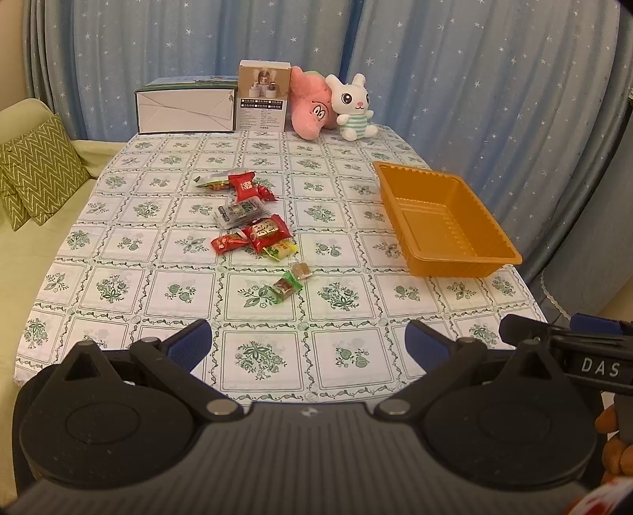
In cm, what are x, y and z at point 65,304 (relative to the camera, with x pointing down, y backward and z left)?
(7.0, -28.7, 31.9)

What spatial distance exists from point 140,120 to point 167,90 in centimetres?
11.0

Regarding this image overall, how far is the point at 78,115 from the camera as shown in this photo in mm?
987

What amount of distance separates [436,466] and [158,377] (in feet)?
0.235

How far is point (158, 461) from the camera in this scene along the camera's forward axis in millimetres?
39

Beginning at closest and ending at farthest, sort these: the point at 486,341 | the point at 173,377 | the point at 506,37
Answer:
the point at 173,377 → the point at 486,341 → the point at 506,37

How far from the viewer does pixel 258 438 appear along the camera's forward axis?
0.050 meters

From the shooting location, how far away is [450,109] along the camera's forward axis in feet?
2.947

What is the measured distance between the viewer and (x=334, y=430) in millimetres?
53

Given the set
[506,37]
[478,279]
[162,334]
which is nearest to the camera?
[162,334]

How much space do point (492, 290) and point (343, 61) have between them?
796 millimetres

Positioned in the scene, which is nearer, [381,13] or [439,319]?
[439,319]

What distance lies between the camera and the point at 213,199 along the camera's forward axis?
49.0cm

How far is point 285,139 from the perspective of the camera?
0.714 meters

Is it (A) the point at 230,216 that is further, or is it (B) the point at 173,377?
(A) the point at 230,216

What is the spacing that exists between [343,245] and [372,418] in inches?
15.62

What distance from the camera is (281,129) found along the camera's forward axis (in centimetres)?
74.3

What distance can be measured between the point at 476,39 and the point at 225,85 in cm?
83.8

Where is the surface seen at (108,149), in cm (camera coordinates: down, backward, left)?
(-43.0, -99.4, 85.3)

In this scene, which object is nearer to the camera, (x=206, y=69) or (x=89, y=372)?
(x=89, y=372)

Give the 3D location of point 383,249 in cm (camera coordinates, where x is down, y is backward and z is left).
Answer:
(-0.2, -45.3, -11.7)

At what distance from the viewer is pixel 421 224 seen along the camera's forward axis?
524 mm

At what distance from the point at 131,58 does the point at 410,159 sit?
1.120m
